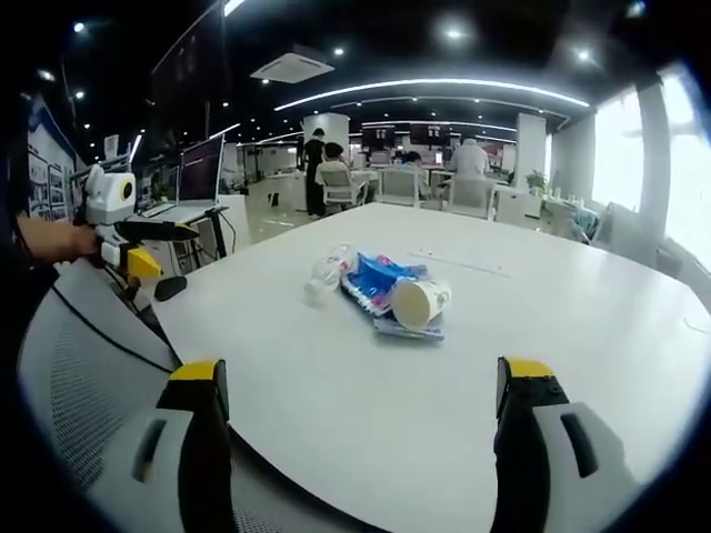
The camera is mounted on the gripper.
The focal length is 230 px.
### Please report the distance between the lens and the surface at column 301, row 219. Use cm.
~399.1cm.

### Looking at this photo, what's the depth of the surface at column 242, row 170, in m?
~5.266m.

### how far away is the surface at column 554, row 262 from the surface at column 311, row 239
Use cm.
~82.0cm.

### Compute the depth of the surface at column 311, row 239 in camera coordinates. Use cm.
~75.7cm.

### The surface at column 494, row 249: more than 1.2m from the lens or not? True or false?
False.

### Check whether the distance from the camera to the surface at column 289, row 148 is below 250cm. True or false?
False.

